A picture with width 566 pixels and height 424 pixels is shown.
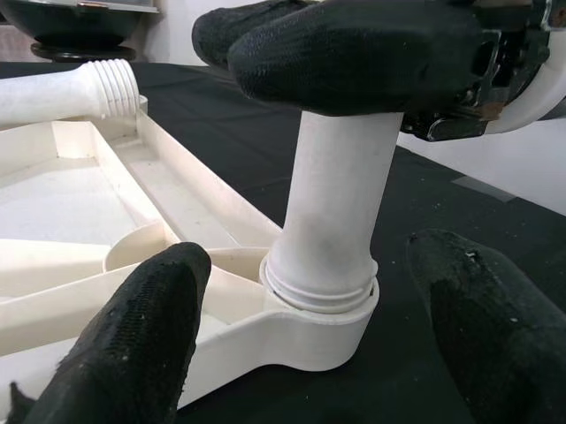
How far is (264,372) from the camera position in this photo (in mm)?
165

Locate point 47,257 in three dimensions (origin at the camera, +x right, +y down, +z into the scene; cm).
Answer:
(-11.8, 2.2, 17.3)

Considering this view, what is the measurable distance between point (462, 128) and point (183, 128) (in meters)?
0.368

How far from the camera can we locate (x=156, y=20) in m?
0.928

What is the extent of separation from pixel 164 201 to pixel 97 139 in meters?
0.092

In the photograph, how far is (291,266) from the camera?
15.7 centimetres

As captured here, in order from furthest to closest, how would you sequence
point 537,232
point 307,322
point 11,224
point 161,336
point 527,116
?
point 537,232
point 11,224
point 307,322
point 527,116
point 161,336

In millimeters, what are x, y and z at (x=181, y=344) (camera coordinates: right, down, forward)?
(-23, 28, 74)

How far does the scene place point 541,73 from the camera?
4.32 inches

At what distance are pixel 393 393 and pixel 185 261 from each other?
12.8cm

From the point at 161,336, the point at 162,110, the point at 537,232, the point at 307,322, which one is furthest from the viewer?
the point at 162,110

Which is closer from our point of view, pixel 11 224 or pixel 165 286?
pixel 165 286

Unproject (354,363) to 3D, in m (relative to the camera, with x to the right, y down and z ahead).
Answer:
(0.031, 0.074, 0.176)

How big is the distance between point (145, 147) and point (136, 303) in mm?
325

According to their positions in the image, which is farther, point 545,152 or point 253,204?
point 545,152

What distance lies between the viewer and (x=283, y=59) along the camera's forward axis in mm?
79

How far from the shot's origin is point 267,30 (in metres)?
0.082

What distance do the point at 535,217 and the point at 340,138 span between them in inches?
12.34

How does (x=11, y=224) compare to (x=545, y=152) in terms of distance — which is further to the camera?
(x=545, y=152)

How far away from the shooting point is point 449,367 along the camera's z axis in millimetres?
77

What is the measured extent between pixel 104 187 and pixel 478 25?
27.7cm

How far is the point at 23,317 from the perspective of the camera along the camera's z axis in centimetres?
13.7

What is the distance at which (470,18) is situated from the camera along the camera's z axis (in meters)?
0.086
